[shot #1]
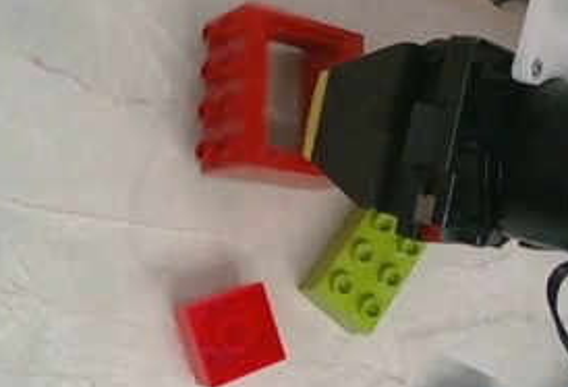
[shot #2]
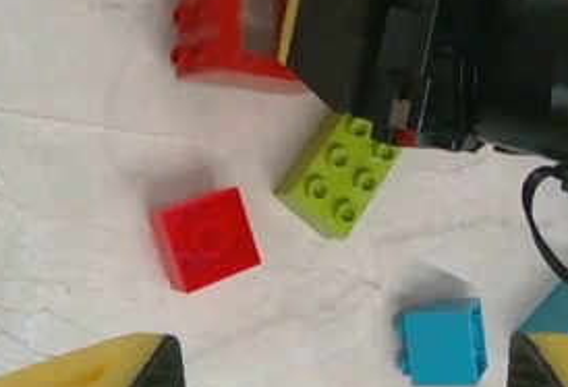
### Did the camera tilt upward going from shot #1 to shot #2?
no

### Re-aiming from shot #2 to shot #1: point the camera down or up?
up

